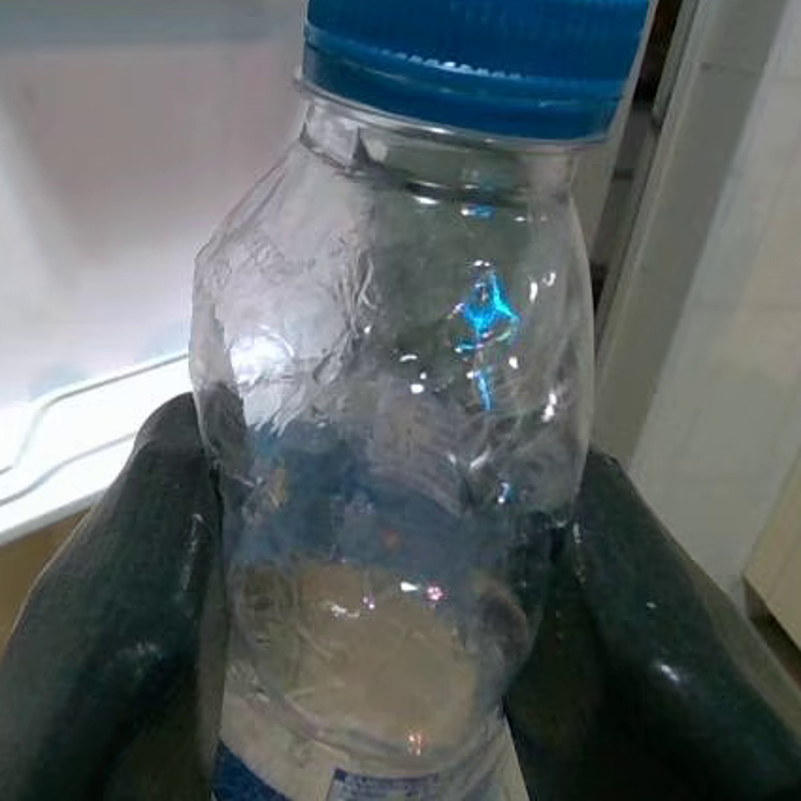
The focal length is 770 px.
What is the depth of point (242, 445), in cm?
7.5
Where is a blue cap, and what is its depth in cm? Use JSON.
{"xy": [475, 16], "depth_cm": 5.8}
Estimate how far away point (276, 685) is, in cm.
7.8
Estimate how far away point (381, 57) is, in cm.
6.1
